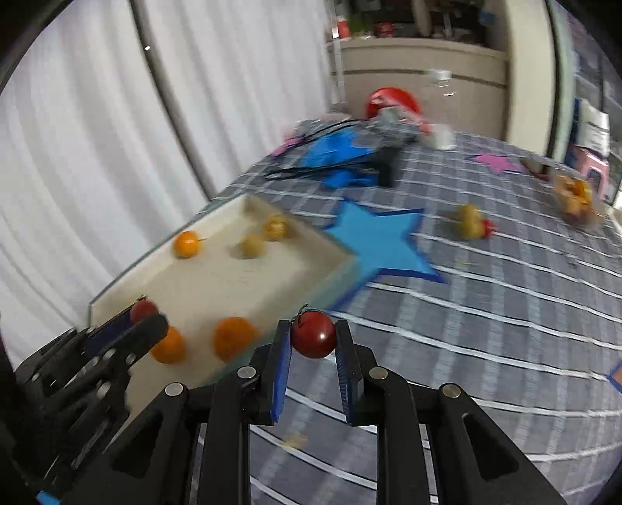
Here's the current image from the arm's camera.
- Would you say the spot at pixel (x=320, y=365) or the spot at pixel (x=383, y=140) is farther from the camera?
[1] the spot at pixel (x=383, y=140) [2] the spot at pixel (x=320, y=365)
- 1
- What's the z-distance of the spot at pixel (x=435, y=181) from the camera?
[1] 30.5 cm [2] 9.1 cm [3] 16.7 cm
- 1
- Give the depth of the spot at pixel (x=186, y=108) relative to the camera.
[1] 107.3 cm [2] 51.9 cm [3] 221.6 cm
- 2
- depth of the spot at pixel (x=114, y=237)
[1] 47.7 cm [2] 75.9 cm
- 1
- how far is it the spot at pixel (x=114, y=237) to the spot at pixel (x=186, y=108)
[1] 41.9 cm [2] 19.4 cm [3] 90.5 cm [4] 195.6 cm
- 1
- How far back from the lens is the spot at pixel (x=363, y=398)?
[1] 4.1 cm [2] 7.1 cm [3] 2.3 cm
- 2
